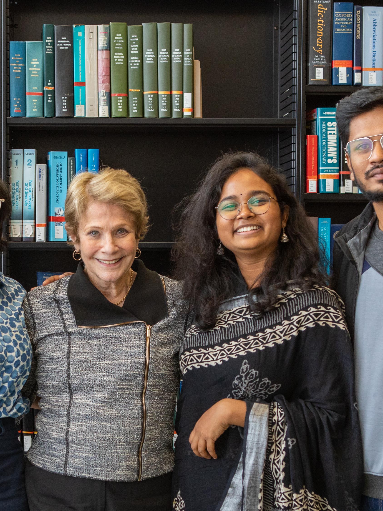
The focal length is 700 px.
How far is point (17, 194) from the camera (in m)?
2.562
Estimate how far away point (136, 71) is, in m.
2.562
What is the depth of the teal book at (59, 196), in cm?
258.0
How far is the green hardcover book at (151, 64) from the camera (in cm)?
255.9
